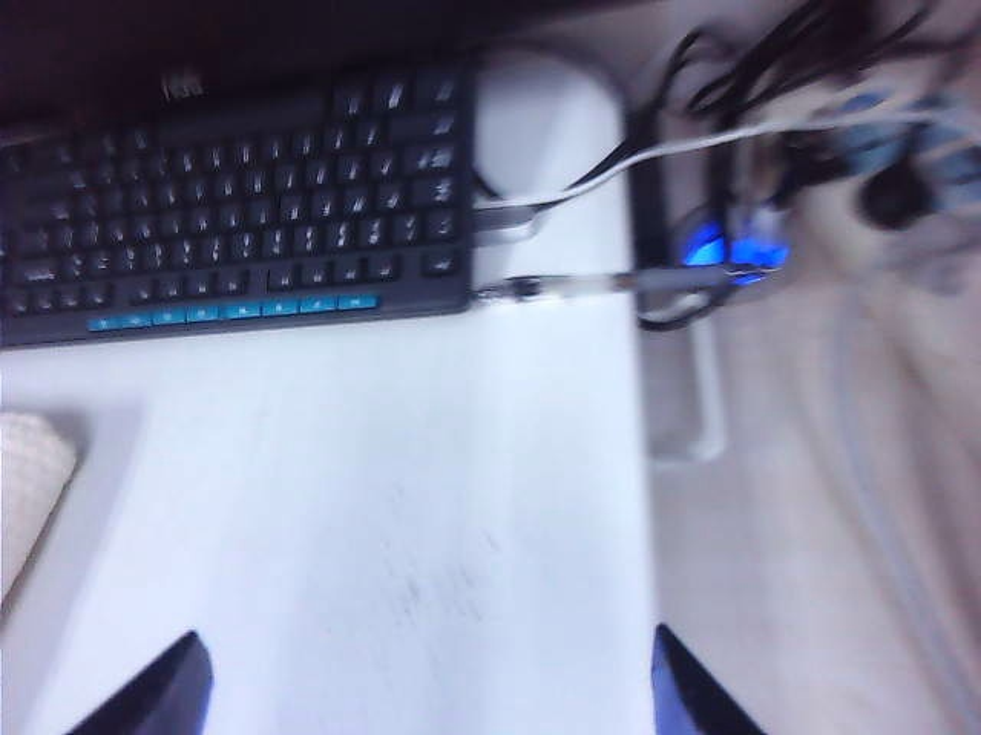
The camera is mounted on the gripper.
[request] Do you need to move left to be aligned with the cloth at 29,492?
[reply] yes
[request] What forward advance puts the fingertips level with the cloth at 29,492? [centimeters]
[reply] 18.9
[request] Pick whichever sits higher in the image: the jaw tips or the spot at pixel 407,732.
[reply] the jaw tips
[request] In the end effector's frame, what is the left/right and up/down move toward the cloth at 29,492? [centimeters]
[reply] left: 22.1, down: 14.7
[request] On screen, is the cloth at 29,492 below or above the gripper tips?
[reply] above
